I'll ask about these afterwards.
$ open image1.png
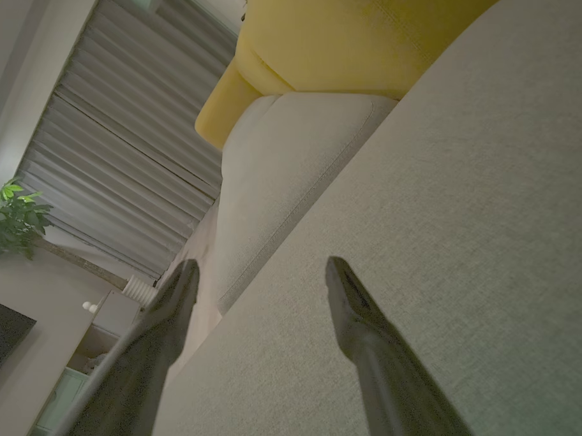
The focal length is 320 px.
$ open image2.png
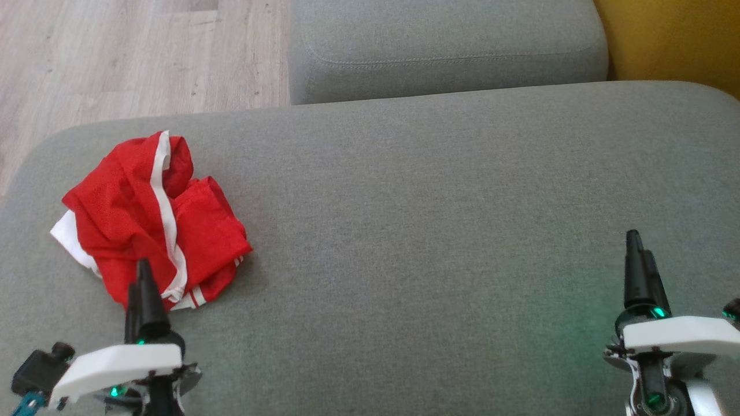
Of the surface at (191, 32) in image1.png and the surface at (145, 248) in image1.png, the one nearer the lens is the surface at (191, 32) in image1.png.
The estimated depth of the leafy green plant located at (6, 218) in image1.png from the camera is 2.64 m.
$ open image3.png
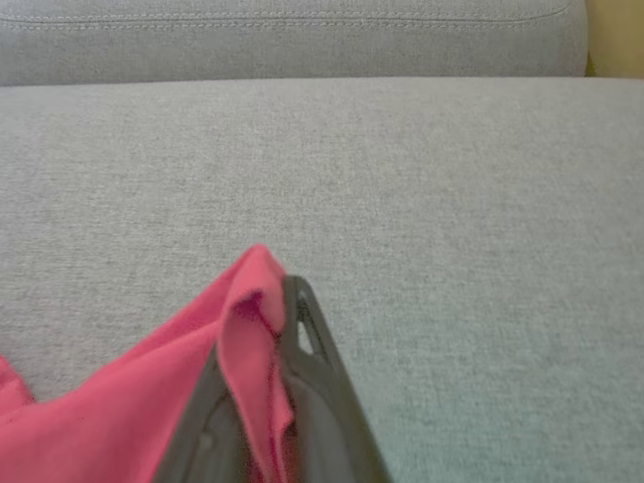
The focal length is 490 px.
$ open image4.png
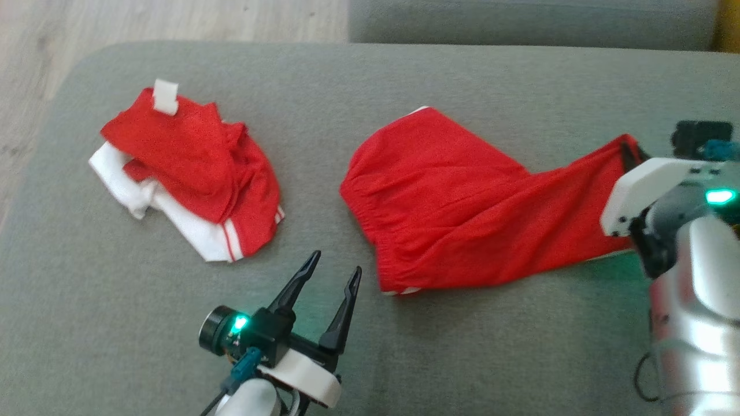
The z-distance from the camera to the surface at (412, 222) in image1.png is 0.25 m.
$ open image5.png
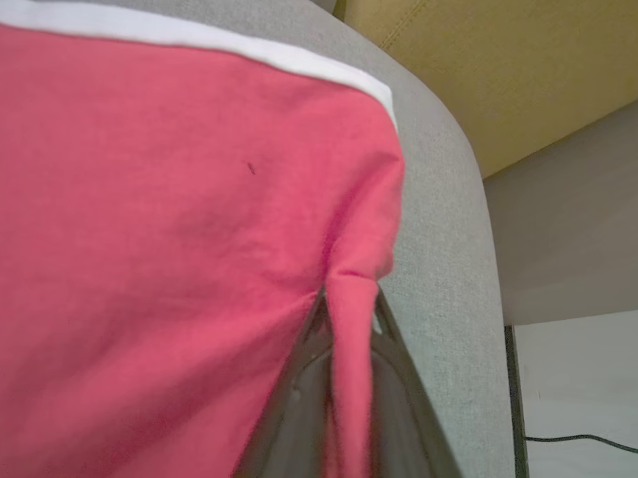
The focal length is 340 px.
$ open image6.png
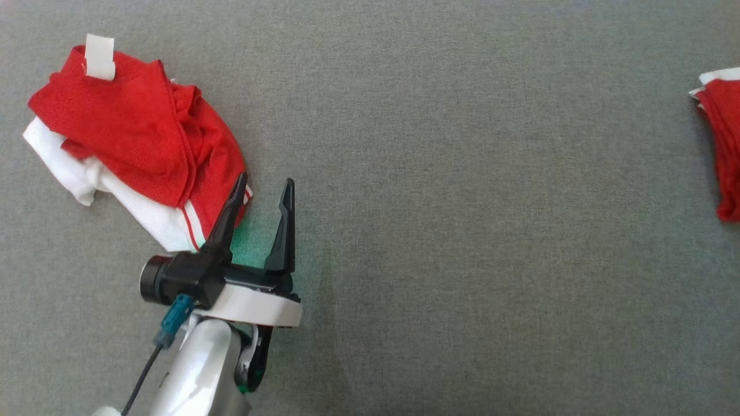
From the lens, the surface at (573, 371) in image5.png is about 0.57 m away.
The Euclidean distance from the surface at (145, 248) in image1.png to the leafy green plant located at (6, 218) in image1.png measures 1.47 m.
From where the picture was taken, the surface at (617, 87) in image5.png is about 0.35 m away.
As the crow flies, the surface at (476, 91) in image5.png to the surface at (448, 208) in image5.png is 0.21 m.
